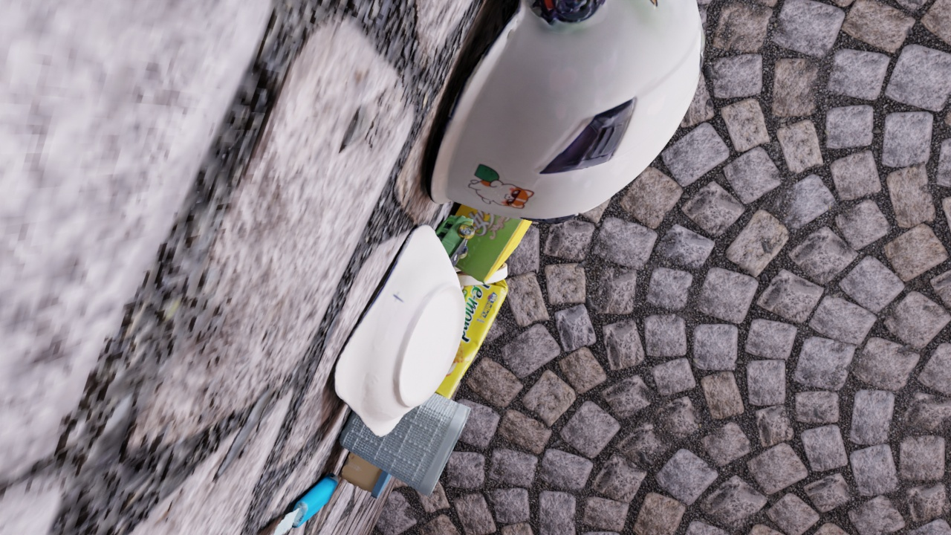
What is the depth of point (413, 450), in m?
0.687
